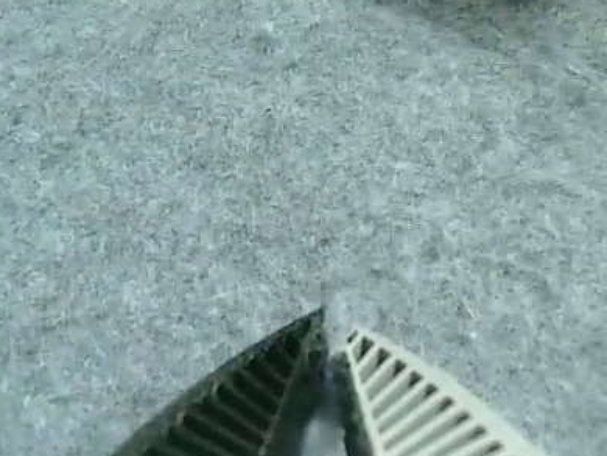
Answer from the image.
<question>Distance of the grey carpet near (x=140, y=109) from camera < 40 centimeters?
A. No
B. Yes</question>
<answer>B</answer>
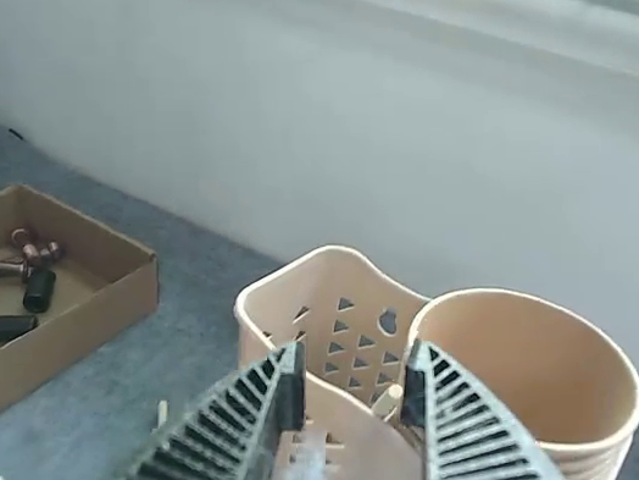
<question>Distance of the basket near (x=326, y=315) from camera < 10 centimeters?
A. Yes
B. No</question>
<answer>B</answer>
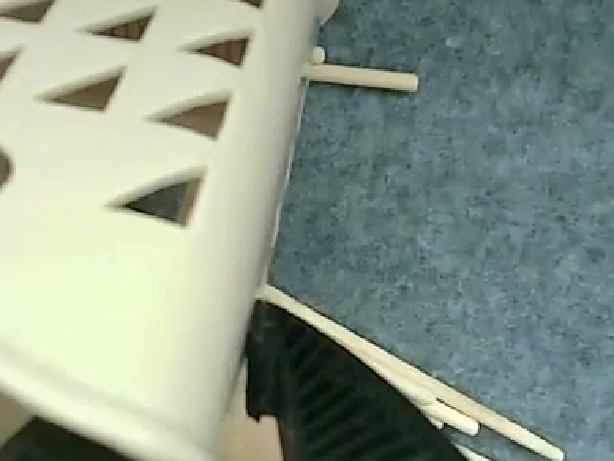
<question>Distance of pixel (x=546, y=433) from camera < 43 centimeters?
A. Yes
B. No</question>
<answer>A</answer>
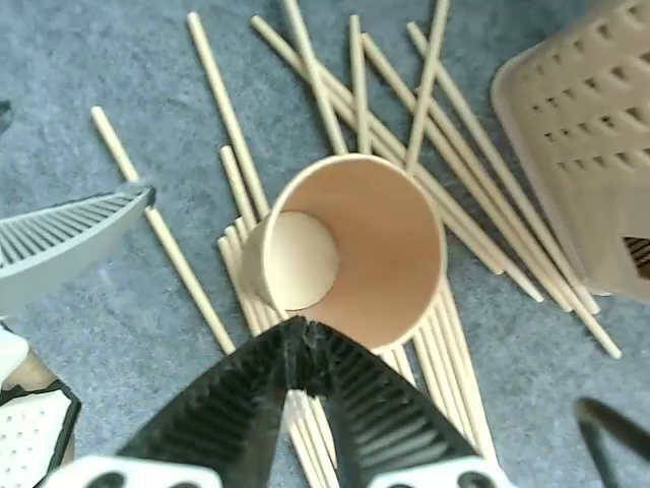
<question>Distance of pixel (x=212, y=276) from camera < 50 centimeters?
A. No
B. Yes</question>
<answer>B</answer>
